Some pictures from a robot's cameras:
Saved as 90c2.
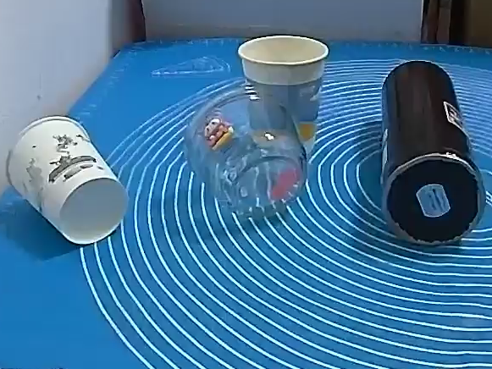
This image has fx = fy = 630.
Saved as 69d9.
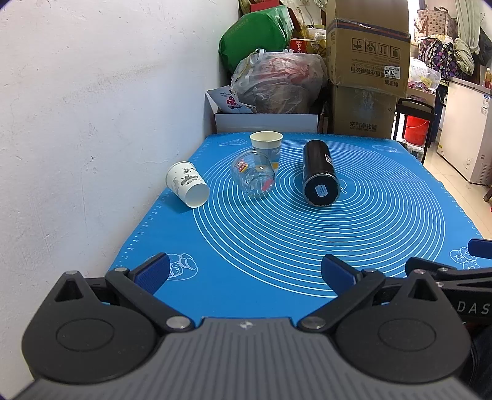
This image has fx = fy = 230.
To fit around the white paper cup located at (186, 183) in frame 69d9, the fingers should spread 2 inches.
